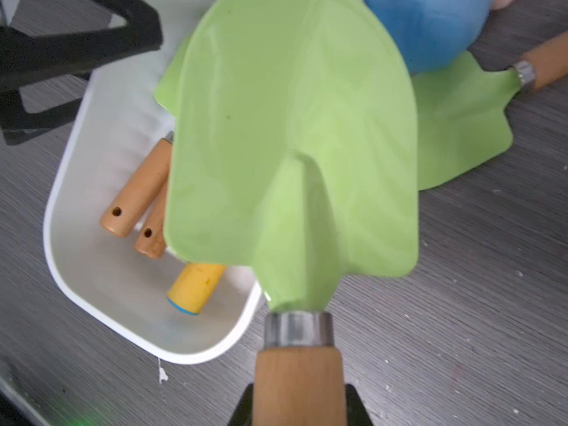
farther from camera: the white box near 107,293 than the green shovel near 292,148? Yep.
